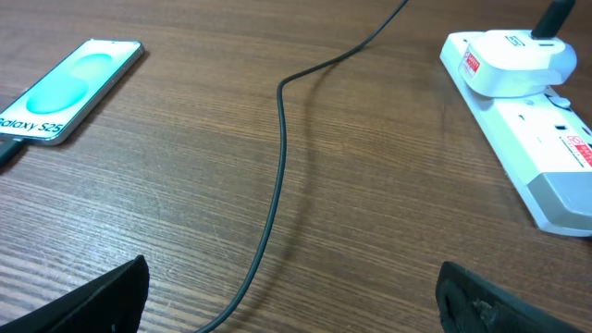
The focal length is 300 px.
(1) to get to the phone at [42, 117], which way does the gripper go and how far on each axis
Measure in mm. Positive means right and down and forward.
Solution: -205, -7, +163
